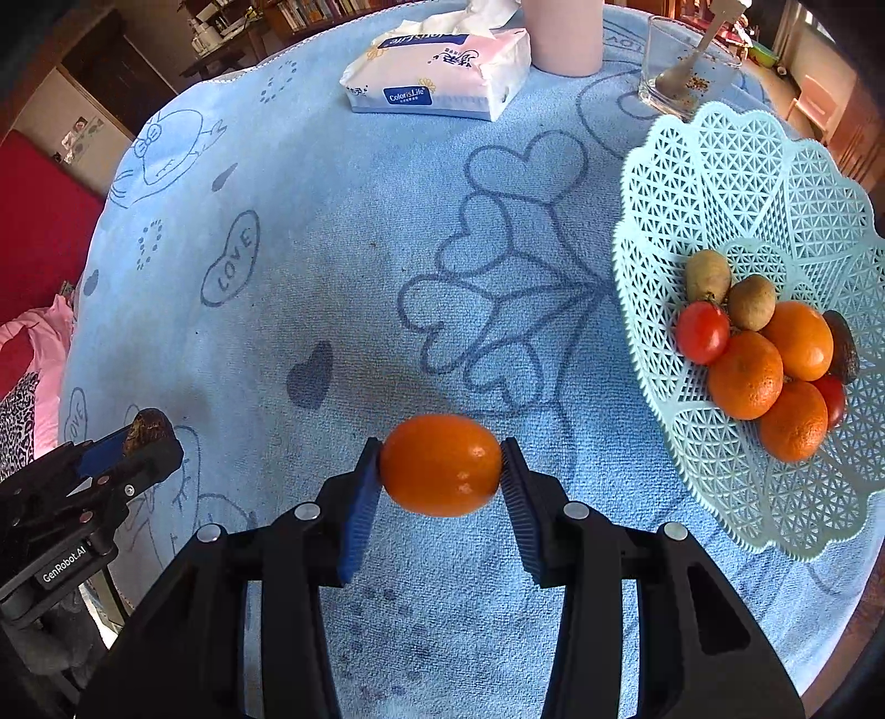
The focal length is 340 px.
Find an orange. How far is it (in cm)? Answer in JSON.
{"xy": [441, 466], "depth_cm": 9.8}
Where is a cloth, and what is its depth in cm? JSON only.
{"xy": [343, 233], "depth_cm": 19.2}
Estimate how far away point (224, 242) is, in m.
0.22
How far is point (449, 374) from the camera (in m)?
0.16
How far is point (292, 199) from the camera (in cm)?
21.1
